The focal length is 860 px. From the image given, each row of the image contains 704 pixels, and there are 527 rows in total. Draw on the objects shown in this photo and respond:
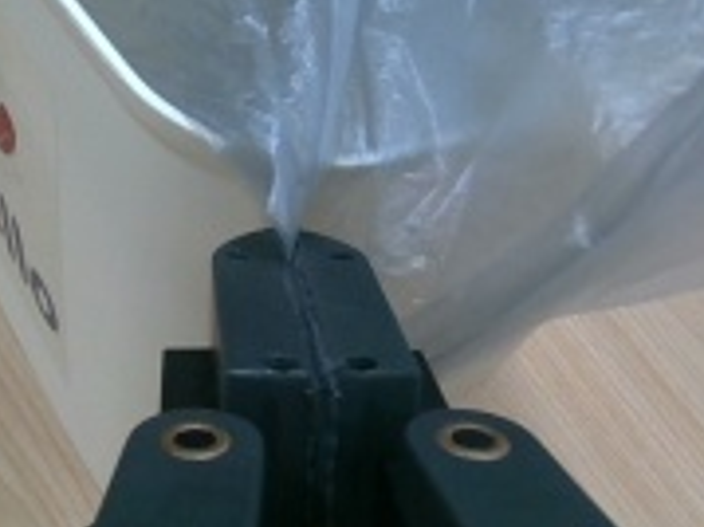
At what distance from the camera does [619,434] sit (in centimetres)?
27.5

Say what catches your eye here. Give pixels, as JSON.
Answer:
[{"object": "bin", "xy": [45, 131]}]

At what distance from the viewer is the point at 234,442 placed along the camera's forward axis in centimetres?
7.0

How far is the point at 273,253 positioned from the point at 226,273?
0.033ft

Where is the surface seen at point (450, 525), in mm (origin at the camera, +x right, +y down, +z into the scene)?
(7, 19, 64)

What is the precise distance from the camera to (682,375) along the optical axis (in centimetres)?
29.6

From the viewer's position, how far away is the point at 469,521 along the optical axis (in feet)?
0.208

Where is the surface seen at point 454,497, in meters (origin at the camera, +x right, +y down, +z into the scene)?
(0.007, 0.017, 0.066)

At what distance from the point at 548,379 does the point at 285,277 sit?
0.196 m

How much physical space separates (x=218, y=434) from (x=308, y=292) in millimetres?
26

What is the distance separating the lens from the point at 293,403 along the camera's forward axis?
0.080 metres

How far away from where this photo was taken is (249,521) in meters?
0.061

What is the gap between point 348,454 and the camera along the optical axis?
0.261 ft

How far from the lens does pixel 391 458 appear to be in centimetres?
7.5
